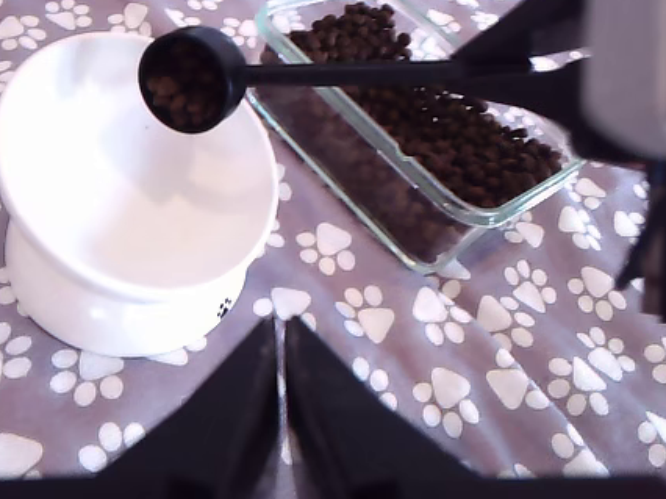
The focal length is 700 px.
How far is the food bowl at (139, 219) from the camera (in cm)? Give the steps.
True size ≈ 14.9 cm
Edges: (117, 34), (159, 352)
Apparent size = √((159 - 117)² + (352 - 34)²) = 321 px
Distance = focal length · true size / apparent size = 700 · 14.9 / 321 = 32.5 cm
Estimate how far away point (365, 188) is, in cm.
39.1
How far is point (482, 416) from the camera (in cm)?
34.4
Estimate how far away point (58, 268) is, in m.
0.273
